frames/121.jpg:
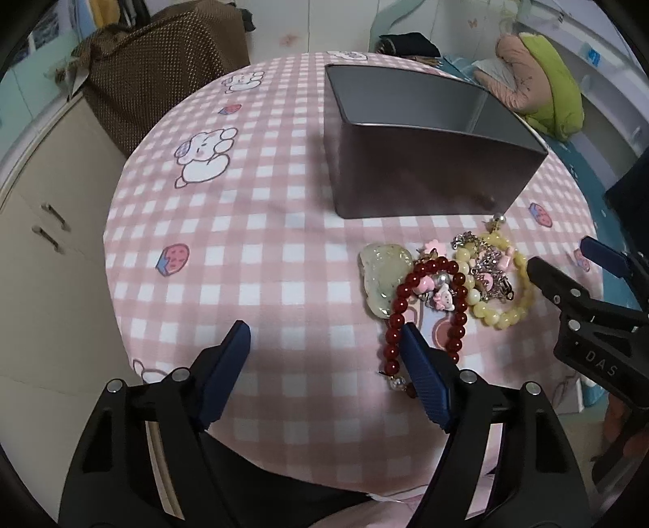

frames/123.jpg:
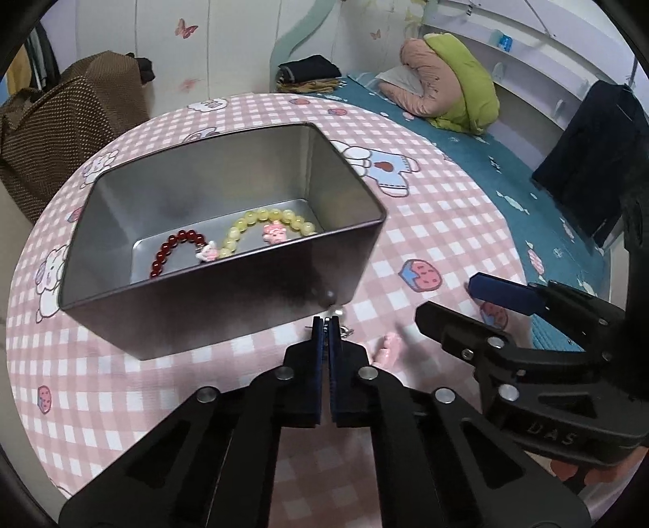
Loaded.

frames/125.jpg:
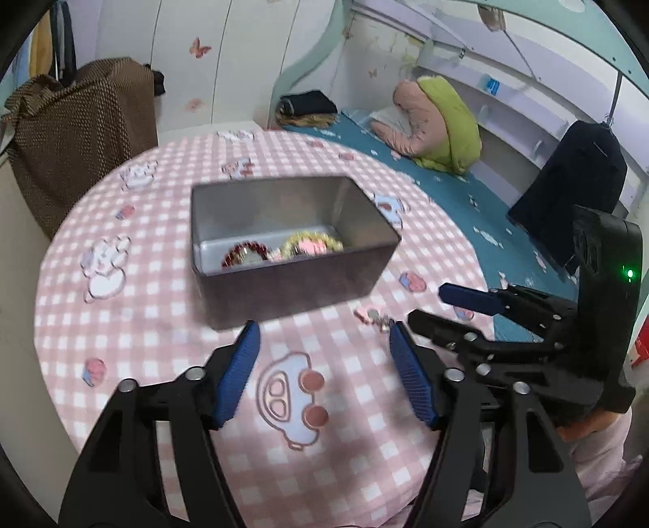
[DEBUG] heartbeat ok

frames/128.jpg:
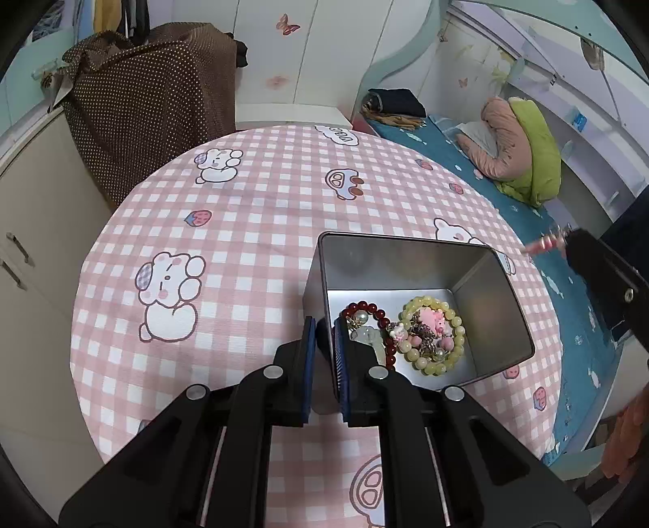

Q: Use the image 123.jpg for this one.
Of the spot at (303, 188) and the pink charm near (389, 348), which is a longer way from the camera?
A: The spot at (303, 188) is farther.
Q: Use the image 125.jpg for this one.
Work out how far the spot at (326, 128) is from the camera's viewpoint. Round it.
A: 1.33m or so.
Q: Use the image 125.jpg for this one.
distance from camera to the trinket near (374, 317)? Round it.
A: Its depth is about 0.21m.
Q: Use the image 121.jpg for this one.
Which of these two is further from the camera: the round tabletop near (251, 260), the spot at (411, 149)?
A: Looks like the round tabletop near (251, 260).
